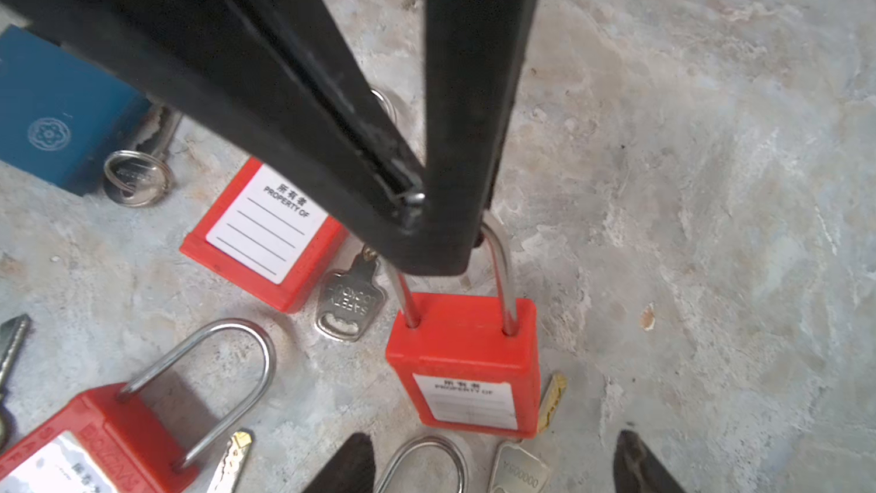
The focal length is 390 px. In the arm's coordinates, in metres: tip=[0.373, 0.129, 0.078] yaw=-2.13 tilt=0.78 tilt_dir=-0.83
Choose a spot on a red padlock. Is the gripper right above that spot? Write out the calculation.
Red padlock: at (467, 363)
Spot straight below the gripper: (454, 433)
Error right in the image ≈ -0.003 m
Error up in the image ≈ 0.020 m
Image right, in the arm's axes = (cos(yaw), sin(yaw)) = (cos(-2.13), sin(-2.13)) = (-0.531, -0.848)
Image up, in the arm's axes = (-sin(yaw), cos(yaw)) = (0.848, -0.531)
Move = error right × image right + error up × image up = -0.003 × (-0.531, -0.848) + 0.020 × (0.848, -0.531) = (0.019, -0.008) m
Goal = tip + move = (0.373, 0.129) + (0.019, -0.008) = (0.392, 0.121) m
Distance to move = √(0.019² + (-0.008)²) = 0.021 m
Lined up (within 0.02 m)? 0.021 ≥ 0.02, so no
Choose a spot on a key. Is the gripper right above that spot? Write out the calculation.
Key: at (515, 479)
Spot straight below the gripper: (454, 433)
Error right in the image ≈ 0.031 m
Error up in the image ≈ -0.023 m
Image right, in the arm's axes = (cos(yaw), sin(yaw)) = (cos(-2.13), sin(-2.13)) = (-0.531, -0.848)
Image up, in the arm's axes = (-sin(yaw), cos(yaw)) = (0.848, -0.531)
Move = error right × image right + error up × image up = 0.031 × (-0.531, -0.848) + (-0.023) × (0.848, -0.531) = (-0.036, -0.014) m
Goal = tip + move = (0.373, 0.129) + (-0.036, -0.014) = (0.337, 0.115) m
Distance to move = √((-0.036)² + (-0.014)²) = 0.039 m
Lined up (within 0.02 m)? 0.039 ≥ 0.02, so no
